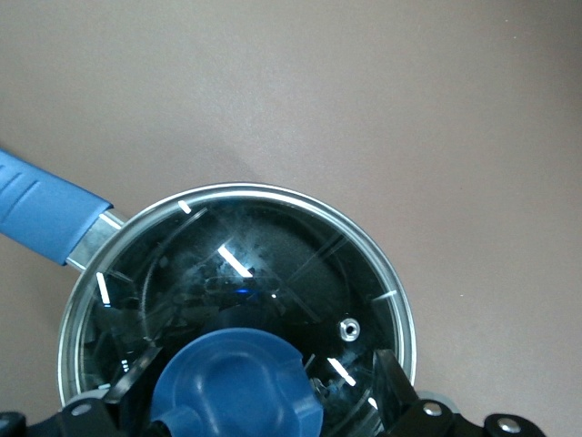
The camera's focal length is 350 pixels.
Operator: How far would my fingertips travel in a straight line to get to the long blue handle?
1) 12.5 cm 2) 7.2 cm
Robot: 1)
